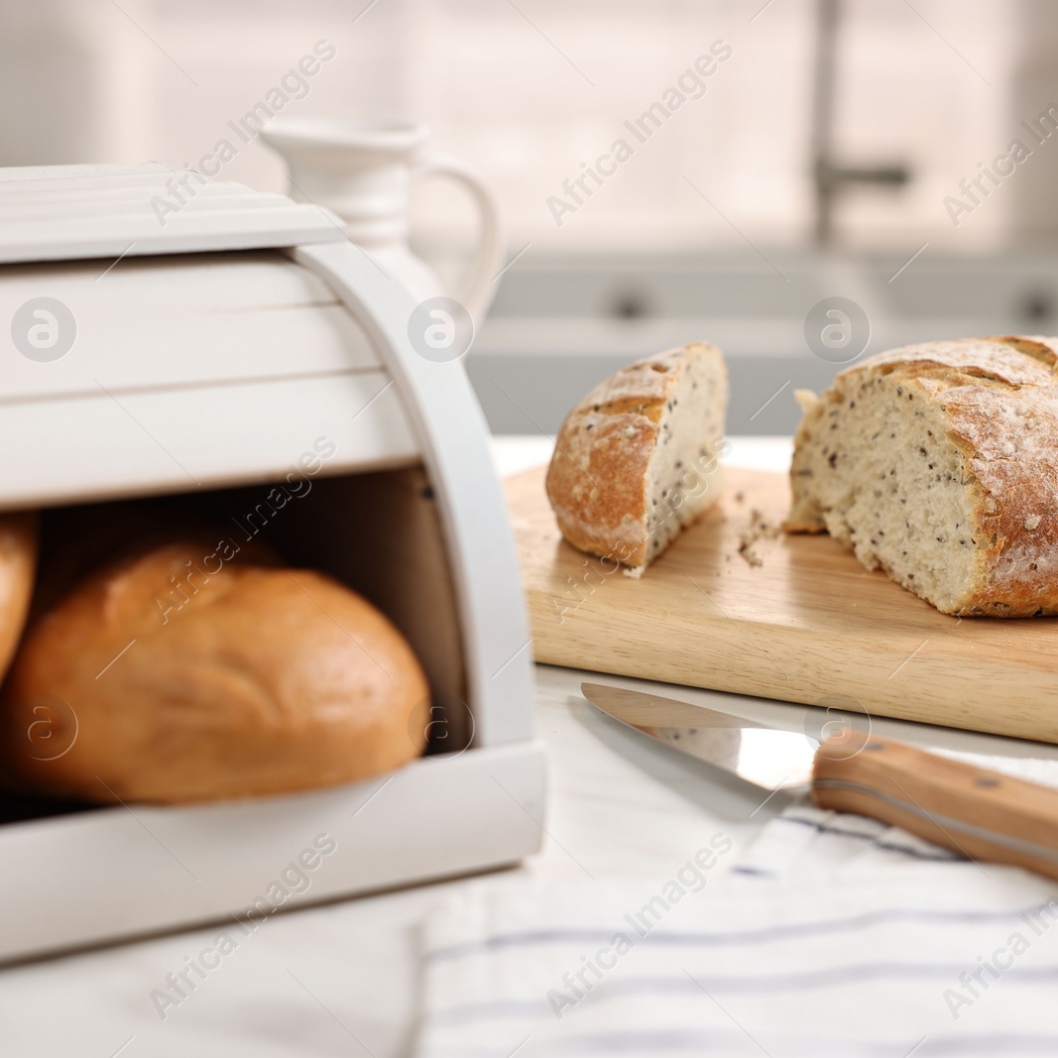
Compute the norm of the vector from the bread knife at (919, 793) to the pitcher handle at (486, 227). [cm] 43.5 cm.
Which is further into the scene, the bread knife or the white ceramic pitcher? The white ceramic pitcher.
From this vantage point, how far off is the pitcher handle at (486, 227), in cm? 100.2 cm.
What's the distance between the white ceramic pitcher at (380, 193) and the round crusty loaf at (1035, 475), in cm? 31.5 cm.
